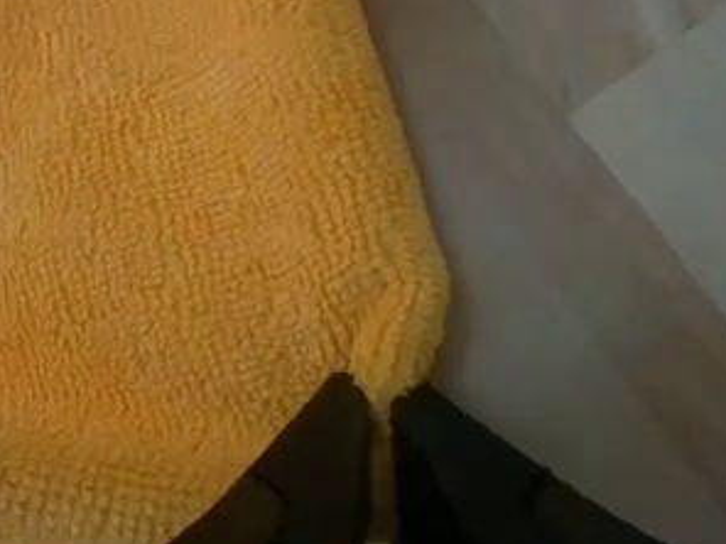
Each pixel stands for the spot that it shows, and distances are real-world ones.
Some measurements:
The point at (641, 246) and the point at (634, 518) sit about 3.3 centimetres from each other.
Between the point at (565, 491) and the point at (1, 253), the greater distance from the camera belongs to the point at (1, 253).
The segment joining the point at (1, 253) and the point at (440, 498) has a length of 8.7 centimetres.
